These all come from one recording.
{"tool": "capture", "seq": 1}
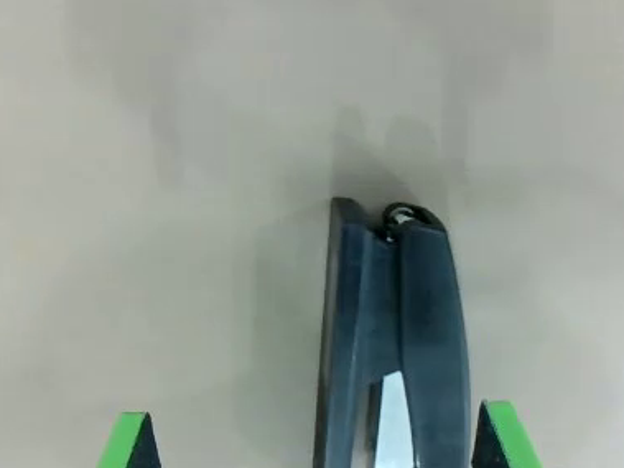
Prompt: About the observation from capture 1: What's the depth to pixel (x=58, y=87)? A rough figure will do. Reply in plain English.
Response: Seen from the camera, pixel (x=58, y=87) lies at a depth of 18 cm.

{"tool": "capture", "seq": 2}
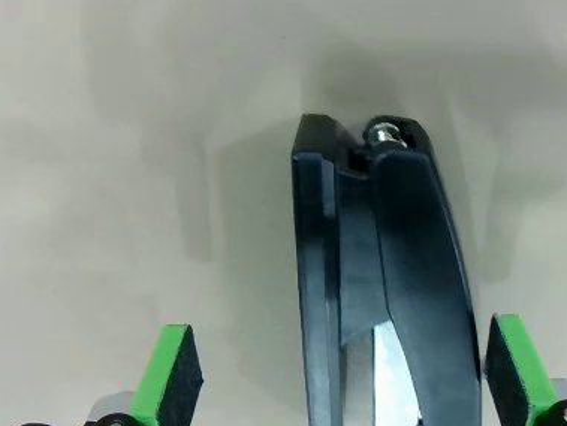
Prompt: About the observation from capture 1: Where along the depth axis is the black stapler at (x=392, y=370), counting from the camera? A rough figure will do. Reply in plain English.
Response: From where the picture was taken, the black stapler at (x=392, y=370) is about 19 cm away.

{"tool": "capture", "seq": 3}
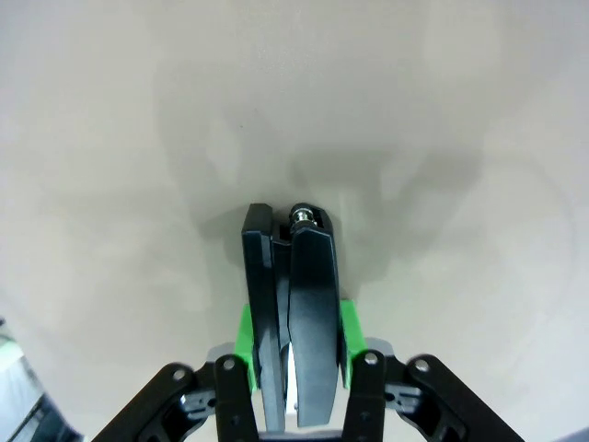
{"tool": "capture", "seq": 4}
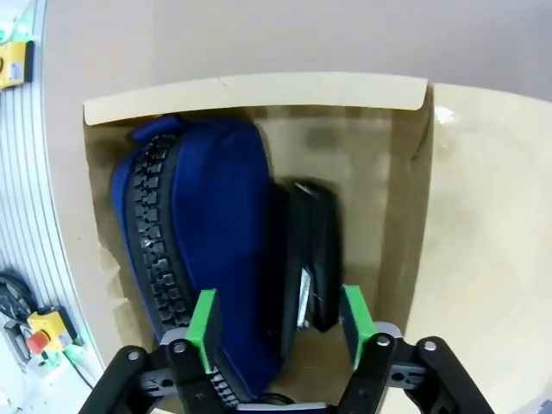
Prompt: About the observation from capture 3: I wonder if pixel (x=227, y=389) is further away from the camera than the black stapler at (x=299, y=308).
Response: No.

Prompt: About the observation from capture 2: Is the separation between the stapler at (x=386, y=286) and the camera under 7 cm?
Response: No.

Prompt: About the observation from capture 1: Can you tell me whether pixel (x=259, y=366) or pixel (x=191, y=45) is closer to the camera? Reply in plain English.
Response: Weighing pixel (x=259, y=366) against pixel (x=191, y=45) for camera distance, the nearer is pixel (x=191, y=45).

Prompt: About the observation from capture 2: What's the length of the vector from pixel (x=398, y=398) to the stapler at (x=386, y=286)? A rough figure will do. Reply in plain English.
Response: In the real scene, pixel (x=398, y=398) and the stapler at (x=386, y=286) are separated by 4 cm, point to point.

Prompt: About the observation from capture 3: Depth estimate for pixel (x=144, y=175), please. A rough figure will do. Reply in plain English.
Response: The camera depth at pixel (x=144, y=175) is 15 cm.

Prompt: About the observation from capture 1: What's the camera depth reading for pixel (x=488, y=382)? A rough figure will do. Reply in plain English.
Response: Pixel (x=488, y=382) sits 21 cm from the camera.

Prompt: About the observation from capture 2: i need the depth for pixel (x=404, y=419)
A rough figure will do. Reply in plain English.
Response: Pixel (x=404, y=419) sits 15 cm from the camera.

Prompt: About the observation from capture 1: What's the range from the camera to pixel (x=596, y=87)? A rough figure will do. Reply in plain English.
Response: The z-distance from the camera to pixel (x=596, y=87) is 18 cm.

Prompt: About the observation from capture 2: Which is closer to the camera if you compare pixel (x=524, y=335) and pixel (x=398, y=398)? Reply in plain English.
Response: Out of pixel (x=524, y=335) and pixel (x=398, y=398), closest to the camera is pixel (x=524, y=335).

